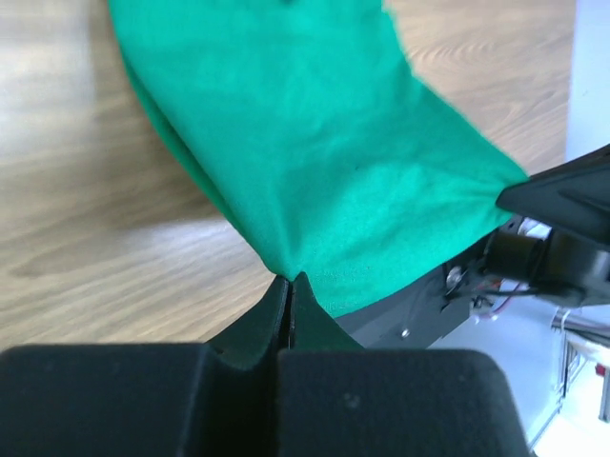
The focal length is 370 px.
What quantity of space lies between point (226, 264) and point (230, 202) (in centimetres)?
9.2

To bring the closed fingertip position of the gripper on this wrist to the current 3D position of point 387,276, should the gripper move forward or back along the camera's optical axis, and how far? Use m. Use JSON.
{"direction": "forward", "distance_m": 0.063}

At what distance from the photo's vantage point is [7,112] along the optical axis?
0.591 ft

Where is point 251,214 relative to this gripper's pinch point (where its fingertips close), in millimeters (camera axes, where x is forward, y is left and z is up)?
(35, 21, 28)

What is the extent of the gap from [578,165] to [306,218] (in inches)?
7.01

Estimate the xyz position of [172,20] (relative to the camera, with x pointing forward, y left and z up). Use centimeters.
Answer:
(21.6, 7.9, 12.4)

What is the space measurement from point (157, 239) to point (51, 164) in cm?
7.0

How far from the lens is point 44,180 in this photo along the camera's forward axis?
0.636ft

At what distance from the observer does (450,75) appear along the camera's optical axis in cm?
38.9

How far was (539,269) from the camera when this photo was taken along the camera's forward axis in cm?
41.8

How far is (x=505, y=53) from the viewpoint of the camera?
0.448m

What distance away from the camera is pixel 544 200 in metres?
0.243

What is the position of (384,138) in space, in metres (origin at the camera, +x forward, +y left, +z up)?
(0.267, -0.055, 0.068)

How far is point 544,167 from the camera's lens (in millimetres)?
574

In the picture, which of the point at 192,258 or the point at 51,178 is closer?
the point at 51,178

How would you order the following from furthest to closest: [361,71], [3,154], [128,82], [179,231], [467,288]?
1. [467,288]
2. [361,71]
3. [179,231]
4. [128,82]
5. [3,154]

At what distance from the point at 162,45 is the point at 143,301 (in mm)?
156

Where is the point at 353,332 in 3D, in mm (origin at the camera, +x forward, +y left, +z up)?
(363, -44, -97)

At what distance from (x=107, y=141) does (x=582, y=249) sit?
44.6 cm

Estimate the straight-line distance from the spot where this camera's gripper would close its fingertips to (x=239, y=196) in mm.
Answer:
62

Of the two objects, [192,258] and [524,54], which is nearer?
[192,258]

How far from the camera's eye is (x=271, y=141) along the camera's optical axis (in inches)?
9.42

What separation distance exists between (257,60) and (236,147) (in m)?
0.070

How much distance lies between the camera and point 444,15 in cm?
36.6

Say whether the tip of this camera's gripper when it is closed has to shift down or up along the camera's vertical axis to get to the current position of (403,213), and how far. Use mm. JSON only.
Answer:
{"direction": "up", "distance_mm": 31}

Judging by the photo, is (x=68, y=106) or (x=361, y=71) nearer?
(x=68, y=106)

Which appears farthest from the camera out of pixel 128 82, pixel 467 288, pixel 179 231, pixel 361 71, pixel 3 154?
pixel 467 288
